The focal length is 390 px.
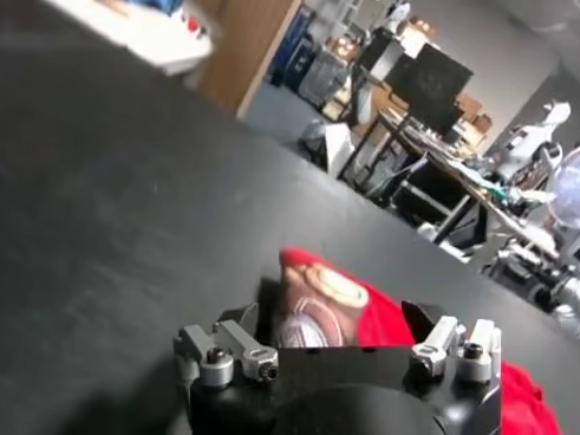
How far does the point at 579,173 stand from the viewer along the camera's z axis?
147.8 centimetres

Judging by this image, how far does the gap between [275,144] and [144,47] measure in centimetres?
27.3

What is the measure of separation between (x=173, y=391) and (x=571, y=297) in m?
1.793

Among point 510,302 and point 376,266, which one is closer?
point 376,266

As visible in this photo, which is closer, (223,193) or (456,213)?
(223,193)

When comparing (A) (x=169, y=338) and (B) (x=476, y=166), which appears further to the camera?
(B) (x=476, y=166)

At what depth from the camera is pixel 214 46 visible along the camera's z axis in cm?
97.0

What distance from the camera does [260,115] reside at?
400.3 centimetres

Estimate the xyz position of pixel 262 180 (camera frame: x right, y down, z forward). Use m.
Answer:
(-0.030, -0.042, 0.441)

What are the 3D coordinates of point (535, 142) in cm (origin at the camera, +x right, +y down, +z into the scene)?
(168.3, -51.4, 253.1)

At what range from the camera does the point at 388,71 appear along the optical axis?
277.1cm

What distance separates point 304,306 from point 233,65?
92.4 cm

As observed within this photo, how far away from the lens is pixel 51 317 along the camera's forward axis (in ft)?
0.584

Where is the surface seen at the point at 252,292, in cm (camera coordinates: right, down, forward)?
(-2.6, 5.2, 27.2)

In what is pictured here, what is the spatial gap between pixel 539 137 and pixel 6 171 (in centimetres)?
300.1

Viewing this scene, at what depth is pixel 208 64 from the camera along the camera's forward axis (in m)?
1.147

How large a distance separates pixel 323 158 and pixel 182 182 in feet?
10.457

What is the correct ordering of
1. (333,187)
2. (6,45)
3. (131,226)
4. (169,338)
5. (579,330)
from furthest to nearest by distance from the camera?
1. (579,330)
2. (333,187)
3. (6,45)
4. (131,226)
5. (169,338)

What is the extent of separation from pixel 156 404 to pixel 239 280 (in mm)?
110

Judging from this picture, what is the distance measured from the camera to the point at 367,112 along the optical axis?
3.709 meters

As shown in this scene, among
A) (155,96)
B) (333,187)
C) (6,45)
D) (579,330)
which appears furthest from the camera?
(579,330)

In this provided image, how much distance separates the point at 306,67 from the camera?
20.957 feet

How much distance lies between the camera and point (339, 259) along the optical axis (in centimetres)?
38.9
